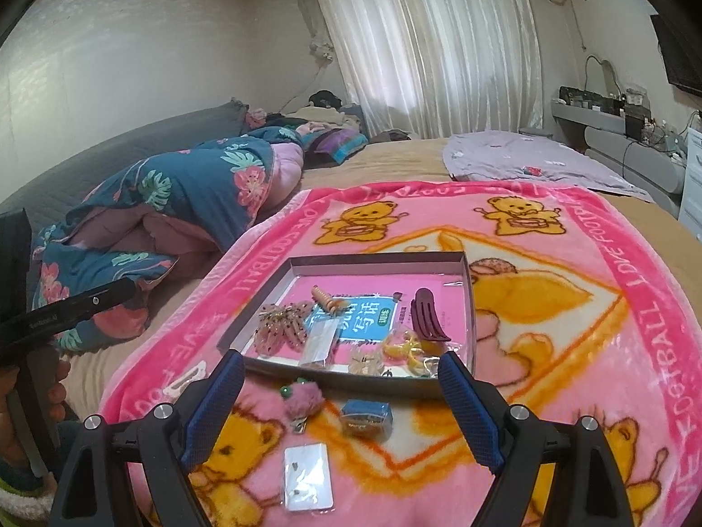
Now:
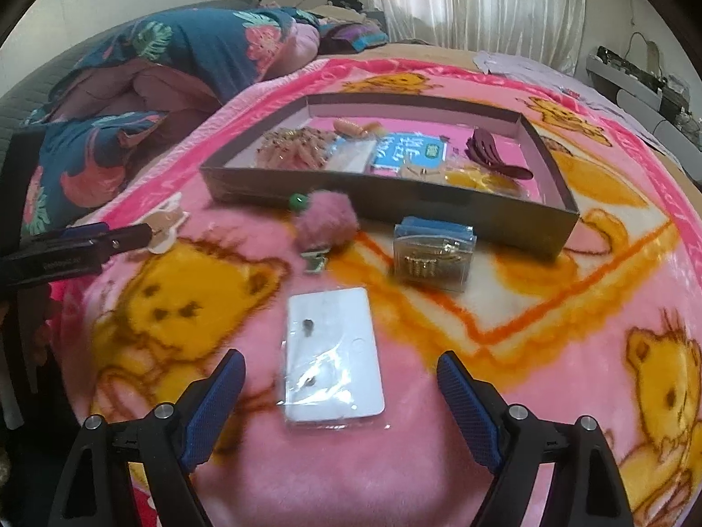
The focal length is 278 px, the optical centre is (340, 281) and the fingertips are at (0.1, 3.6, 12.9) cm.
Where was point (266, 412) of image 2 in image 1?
[276, 506]
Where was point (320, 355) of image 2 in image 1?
[301, 480]
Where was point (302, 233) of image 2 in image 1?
[289, 410]
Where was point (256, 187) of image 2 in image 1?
[257, 366]
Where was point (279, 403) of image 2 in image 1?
[281, 502]
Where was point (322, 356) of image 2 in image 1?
[302, 480]
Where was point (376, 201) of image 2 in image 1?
[337, 380]
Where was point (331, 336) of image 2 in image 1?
[306, 471]
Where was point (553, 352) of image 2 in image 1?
[444, 472]
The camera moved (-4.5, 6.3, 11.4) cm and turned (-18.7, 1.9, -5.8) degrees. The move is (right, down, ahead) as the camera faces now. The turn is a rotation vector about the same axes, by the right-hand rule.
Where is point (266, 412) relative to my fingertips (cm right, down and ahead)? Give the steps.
Match in image 1: (276, 506)
Lens distortion: too large to triangulate
Depth by eye ≈ 11.5 cm
Right of the camera ≈ -3.4 cm
Down from the camera ≈ 6.0 cm
Offset = (right, down, depth) - fingertips = (-3.4, 6.0, 11.5) - (0.1, 3.6, 12.9) = (-3.5, 2.4, -1.4) cm
Is that point where the fingertips would close? no
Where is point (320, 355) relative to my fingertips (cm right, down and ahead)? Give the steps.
Match in image 1: (301, 480)
Lens distortion: too large to triangulate
Depth by eye ≈ 11.8 cm
Right of the camera = (x - centre x) · depth / focal length = (320 - 340) · 11.8 / 278 = -0.8 cm
Down from the camera = (y - centre y) · depth / focal length = (355 - 281) · 11.8 / 278 = 3.1 cm
Offset = (right, down, depth) - fingertips = (-0.8, 3.1, 11.8) - (0.1, 3.6, 12.9) = (-0.9, -0.5, -1.1) cm
Is that point where the fingertips would close? yes
